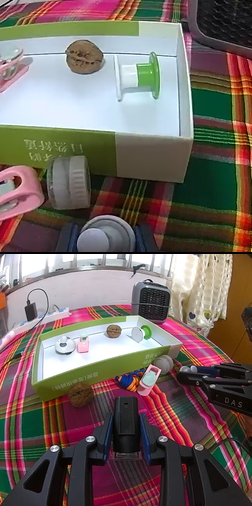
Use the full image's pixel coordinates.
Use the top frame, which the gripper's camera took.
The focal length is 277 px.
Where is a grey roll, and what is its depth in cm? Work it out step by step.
Position in the image: (68, 182)
Edge pixels: (65, 156), (69, 209)
Span in the image = √((69 − 65)² + (209 − 156)²) = 53 px
Physical span ≈ 2.6 cm
Depth = focal length × physical span ÷ span in the image = 277 × 2.6 ÷ 53 = 13.6 cm
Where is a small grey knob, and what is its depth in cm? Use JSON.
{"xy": [105, 249], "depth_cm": 9.9}
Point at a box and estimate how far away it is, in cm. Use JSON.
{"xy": [60, 148], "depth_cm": 14.6}
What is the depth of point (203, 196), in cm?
14.4
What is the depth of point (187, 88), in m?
0.156
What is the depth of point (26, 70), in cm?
24.3
